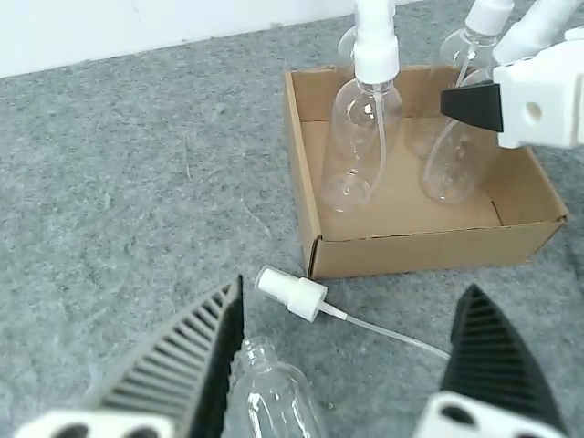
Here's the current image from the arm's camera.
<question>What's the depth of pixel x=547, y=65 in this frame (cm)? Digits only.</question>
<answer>18.0</answer>
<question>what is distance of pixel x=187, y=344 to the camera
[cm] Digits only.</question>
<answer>9.4</answer>
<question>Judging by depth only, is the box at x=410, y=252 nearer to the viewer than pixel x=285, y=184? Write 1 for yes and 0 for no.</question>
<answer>1</answer>
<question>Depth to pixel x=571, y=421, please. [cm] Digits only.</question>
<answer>22.5</answer>
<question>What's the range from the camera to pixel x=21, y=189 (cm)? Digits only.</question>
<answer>30.9</answer>
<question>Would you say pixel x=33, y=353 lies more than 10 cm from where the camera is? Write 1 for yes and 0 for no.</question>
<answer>1</answer>
